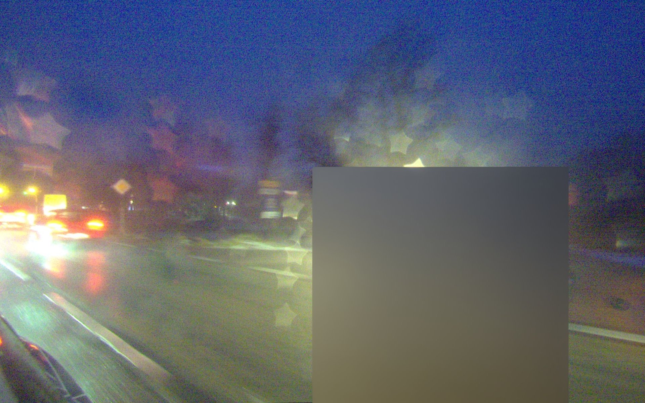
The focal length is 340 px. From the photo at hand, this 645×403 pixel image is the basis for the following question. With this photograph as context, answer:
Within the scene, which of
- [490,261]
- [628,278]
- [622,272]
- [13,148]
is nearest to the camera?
[628,278]

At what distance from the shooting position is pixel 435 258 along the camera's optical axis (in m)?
8.99

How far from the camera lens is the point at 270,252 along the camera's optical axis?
37.5ft

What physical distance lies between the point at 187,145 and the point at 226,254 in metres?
20.9

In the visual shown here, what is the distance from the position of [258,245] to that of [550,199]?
1931 cm

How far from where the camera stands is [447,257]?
9.49 m

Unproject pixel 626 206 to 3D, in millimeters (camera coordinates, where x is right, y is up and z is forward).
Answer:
(16350, -286, 17717)

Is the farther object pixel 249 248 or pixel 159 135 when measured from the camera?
pixel 159 135

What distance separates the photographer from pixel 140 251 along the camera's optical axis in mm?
11284

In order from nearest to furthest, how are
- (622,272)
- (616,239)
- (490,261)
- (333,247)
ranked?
(622,272), (490,261), (333,247), (616,239)

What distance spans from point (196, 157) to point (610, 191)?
1069 inches

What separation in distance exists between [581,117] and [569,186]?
13.2 ft

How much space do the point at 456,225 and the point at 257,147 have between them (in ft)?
53.0

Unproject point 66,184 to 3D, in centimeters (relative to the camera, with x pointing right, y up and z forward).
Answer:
(-2293, 145, 3062)

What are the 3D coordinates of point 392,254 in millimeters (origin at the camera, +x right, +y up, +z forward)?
(1903, -1338, 8549)

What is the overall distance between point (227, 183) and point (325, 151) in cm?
752

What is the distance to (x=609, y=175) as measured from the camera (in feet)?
63.7

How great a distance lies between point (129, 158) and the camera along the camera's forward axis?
3111 centimetres

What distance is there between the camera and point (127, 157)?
31124 mm

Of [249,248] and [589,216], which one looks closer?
[249,248]

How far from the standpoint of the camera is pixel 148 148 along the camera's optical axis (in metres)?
29.6

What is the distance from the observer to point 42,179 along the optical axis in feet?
96.8

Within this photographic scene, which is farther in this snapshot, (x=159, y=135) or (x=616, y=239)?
(x=159, y=135)
